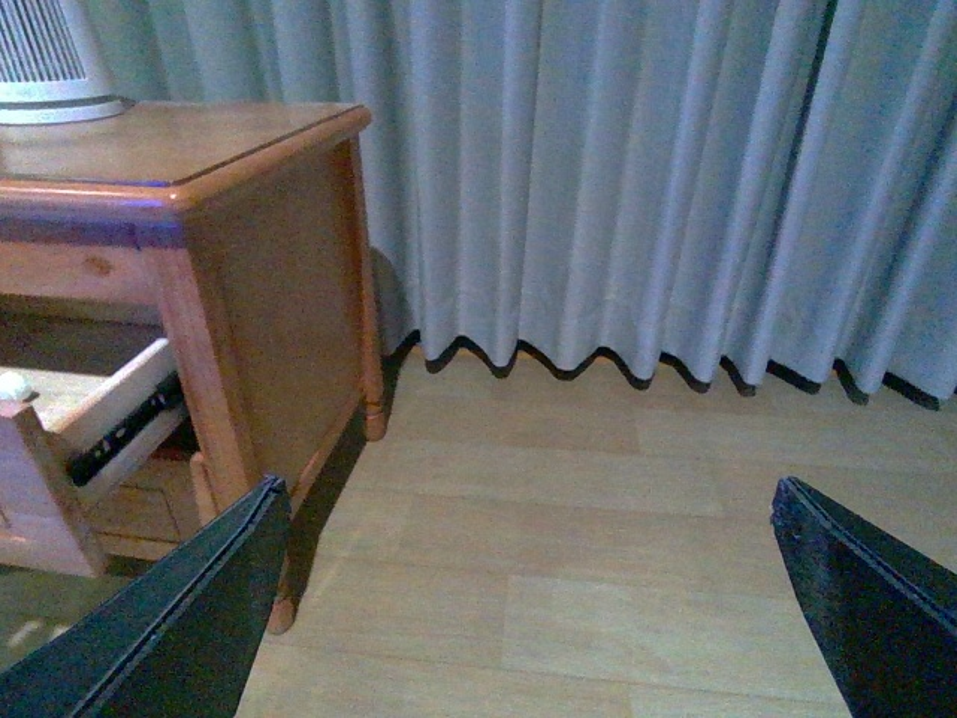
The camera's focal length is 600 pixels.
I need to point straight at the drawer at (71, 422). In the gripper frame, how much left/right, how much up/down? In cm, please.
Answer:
Left 28.3cm / down 16.2cm.
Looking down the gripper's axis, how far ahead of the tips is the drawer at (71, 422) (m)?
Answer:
0.247m.
